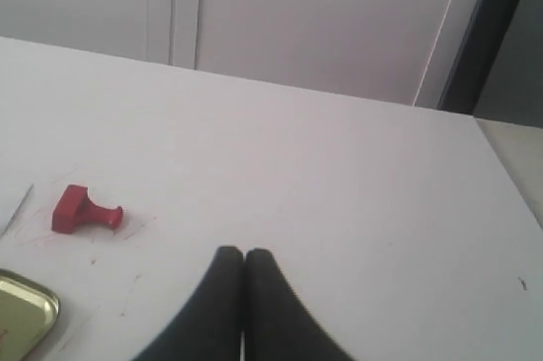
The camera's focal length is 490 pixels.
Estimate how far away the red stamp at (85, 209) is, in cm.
40.4
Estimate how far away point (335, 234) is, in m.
0.453
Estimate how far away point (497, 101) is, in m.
0.811
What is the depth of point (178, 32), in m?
0.853
